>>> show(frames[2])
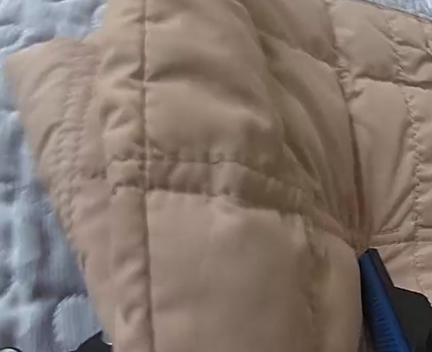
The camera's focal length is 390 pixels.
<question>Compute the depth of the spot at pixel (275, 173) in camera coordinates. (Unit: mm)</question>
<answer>The camera sees the spot at pixel (275, 173) at a depth of 80 millimetres.</answer>
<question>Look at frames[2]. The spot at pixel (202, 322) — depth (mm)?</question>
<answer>From where the picture was taken, the spot at pixel (202, 322) is about 63 millimetres away.</answer>
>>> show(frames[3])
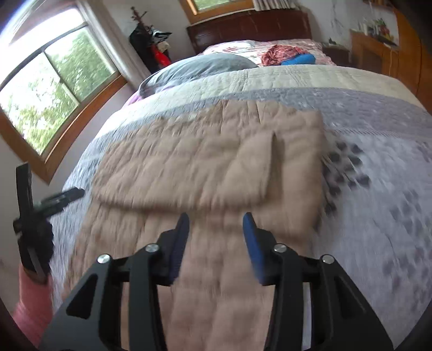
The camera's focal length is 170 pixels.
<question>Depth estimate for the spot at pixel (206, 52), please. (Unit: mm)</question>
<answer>The distance between the lens and the spot at pixel (206, 52) is 1735 millimetres.</answer>
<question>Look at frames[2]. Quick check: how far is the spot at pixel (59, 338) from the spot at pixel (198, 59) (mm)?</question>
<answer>The distance of the spot at pixel (59, 338) from the spot at pixel (198, 59) is about 88 millimetres.</answer>
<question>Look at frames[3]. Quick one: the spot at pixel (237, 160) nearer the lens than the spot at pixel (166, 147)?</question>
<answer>yes</answer>
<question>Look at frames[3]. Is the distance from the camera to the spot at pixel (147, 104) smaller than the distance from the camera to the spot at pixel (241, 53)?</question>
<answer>yes</answer>
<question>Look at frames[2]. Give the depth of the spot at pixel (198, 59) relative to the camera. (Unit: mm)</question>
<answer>Looking through the camera, the spot at pixel (198, 59) is about 81 millimetres away.</answer>
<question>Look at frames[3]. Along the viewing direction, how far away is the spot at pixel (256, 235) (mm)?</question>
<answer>The camera depth at the spot at pixel (256, 235) is 91 millimetres.</answer>
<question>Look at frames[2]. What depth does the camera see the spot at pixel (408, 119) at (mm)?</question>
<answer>The depth of the spot at pixel (408, 119) is 140 millimetres.</answer>
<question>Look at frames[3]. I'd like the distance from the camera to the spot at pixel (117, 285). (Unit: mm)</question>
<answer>From where the picture was taken, the spot at pixel (117, 285) is about 60 millimetres away.</answer>
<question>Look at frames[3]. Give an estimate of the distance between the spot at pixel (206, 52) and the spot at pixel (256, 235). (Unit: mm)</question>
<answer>A string stretched from the spot at pixel (206, 52) to the spot at pixel (256, 235) would measure 2356 millimetres.</answer>
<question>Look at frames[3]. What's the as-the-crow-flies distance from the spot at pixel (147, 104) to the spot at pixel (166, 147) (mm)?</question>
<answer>The segment joining the spot at pixel (147, 104) and the spot at pixel (166, 147) has a length of 435 millimetres.</answer>
